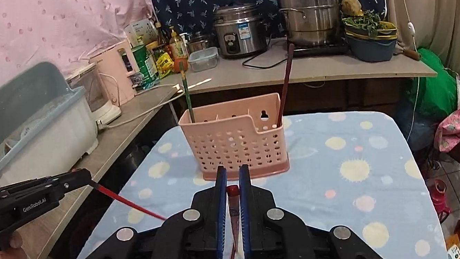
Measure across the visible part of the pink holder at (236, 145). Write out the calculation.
Actual size ≈ 17.9 cm
Opposite edges: (190, 149), (284, 132)
Size in pixels = √((284 - 190)² + (149 - 132)²) = 96 px
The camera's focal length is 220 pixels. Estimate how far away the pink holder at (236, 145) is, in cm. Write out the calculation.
Distance from the camera = focal length · actual size / size in pixels = 220 · 17.9 / 96 = 41.0 cm
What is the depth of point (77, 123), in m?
0.47
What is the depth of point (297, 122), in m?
0.54
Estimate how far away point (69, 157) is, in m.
0.44
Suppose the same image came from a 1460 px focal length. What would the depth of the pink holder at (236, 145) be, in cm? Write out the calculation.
Distance from the camera = focal length · actual size / size in pixels = 1460 · 17.9 / 96 = 272.2 cm
